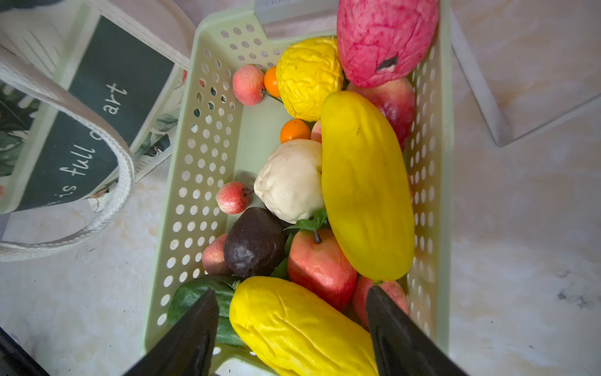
Prompt: Assuming they are the same real size, which would fill more of this camera's frame, the long yellow fruit at pixel (364,178) or the small glossy pink-red round fruit at pixel (232,197)?
Response: The long yellow fruit.

Prompt: Between the bag handle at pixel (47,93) and the long yellow fruit at pixel (364,178), which has the larger pixel column number, counting from the image's left edge: the long yellow fruit at pixel (364,178) or the bag handle?
Response: The long yellow fruit.

Prompt: If a portrait-mode effect kept the foreground crisp and blurred the background, which of the bag handle or the small glossy pink-red round fruit at pixel (232,197) would end up sharper?
Response: The bag handle.

Prompt: A card covers exactly one half of the image, left or right. Which half must it be if the bag handle is hidden?
Response: Left.

Prompt: Starting your eye at the long yellow fruit at pixel (364,178) in the image and moving it to the small glossy pink-red round fruit at pixel (232,197), does your gaze move right or left?
Response: Left.

